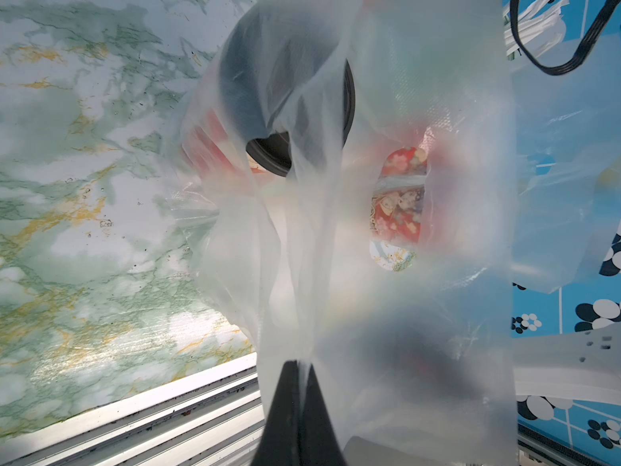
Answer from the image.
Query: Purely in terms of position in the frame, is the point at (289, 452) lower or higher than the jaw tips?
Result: lower
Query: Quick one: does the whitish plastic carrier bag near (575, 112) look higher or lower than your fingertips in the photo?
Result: higher
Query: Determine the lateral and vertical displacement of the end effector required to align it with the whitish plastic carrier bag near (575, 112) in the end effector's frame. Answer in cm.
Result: 25.3 right and 6.5 up
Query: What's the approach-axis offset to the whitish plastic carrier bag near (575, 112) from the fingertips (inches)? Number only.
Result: 7.5
